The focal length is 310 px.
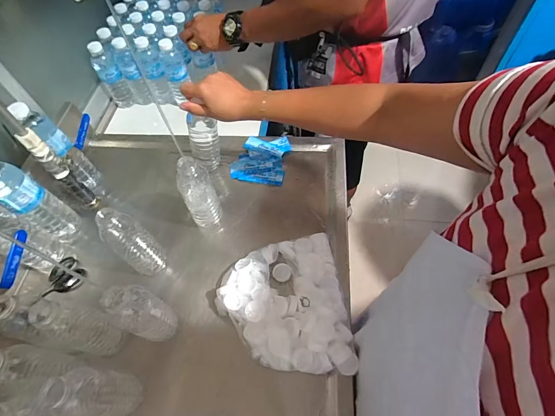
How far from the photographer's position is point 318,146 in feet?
2.30

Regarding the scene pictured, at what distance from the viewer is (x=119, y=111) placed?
34.08 inches

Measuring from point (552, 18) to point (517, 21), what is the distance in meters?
0.12

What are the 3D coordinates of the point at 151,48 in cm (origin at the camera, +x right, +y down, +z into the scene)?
(-31.0, -39.2, 76.5)

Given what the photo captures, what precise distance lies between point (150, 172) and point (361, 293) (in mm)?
1025

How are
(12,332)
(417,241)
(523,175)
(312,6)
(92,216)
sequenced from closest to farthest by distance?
(523,175) → (12,332) → (312,6) → (92,216) → (417,241)

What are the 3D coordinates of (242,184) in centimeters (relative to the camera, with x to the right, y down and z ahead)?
(-7.4, -5.1, 66.9)

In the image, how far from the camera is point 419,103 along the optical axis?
0.36m

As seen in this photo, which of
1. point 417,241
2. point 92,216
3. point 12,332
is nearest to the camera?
point 12,332

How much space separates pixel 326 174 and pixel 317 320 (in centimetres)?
31.7

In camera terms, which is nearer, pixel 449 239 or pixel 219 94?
pixel 449 239

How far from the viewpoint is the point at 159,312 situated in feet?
1.51

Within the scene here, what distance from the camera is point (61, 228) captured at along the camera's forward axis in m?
0.60

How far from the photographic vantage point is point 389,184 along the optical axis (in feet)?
5.64

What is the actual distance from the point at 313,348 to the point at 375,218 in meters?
1.41

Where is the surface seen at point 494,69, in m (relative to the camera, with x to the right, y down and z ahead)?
(1.000, -0.640, 1.437)

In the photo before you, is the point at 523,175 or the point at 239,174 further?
the point at 239,174

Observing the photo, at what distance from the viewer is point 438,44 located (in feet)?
6.08

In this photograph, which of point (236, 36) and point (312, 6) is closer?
point (312, 6)

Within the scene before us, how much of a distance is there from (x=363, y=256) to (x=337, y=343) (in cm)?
101.4

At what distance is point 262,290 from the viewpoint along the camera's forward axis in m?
0.50

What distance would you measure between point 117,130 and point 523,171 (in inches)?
35.86

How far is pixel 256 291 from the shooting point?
50.0 centimetres
